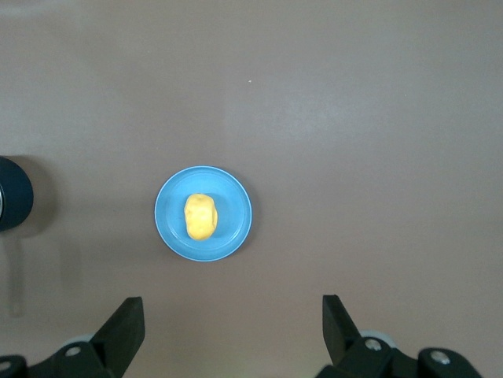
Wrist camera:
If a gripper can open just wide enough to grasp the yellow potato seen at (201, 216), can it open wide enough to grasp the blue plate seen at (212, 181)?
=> no
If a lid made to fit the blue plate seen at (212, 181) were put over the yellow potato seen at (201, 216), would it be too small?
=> no
